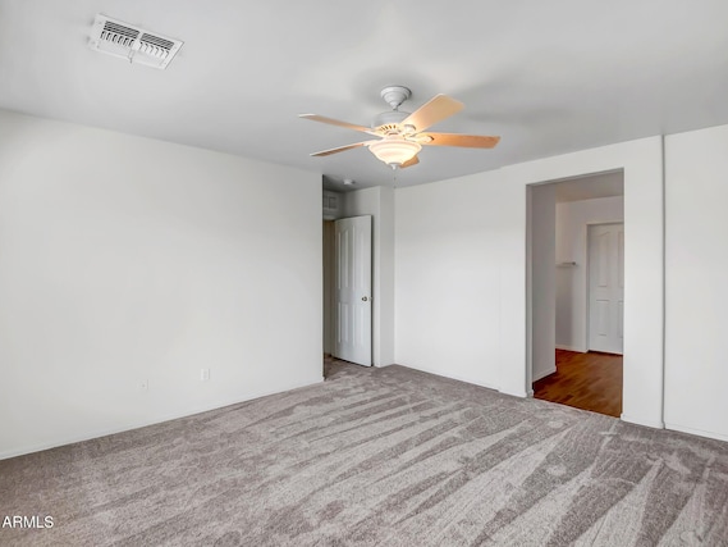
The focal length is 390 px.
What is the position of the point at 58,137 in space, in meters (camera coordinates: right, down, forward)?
(-2.31, -1.03, 3.01)

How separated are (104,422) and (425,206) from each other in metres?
4.07

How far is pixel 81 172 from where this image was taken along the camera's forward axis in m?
3.12

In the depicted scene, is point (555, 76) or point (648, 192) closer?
point (555, 76)

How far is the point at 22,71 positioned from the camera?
2249mm

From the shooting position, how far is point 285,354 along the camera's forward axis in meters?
4.36

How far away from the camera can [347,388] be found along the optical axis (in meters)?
4.38

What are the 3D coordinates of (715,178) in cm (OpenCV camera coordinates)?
(275, -74, 302)

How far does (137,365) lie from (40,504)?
47.8 inches

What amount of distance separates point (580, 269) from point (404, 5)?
6.12 m

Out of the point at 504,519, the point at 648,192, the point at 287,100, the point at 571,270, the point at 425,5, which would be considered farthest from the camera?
the point at 571,270

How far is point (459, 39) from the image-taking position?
72.3 inches

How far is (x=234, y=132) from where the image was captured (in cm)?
322

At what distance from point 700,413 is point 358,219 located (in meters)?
4.07

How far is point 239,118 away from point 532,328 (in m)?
3.89

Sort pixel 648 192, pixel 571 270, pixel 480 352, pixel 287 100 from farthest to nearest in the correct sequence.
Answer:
pixel 571 270 → pixel 480 352 → pixel 648 192 → pixel 287 100

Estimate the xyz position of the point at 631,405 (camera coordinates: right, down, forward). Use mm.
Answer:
(2337, 1150, 3381)

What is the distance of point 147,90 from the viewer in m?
2.47

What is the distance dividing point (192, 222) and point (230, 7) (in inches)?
93.5

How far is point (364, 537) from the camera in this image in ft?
6.59

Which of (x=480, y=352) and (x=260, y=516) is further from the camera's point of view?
(x=480, y=352)

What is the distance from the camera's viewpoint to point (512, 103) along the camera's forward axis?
2.56m
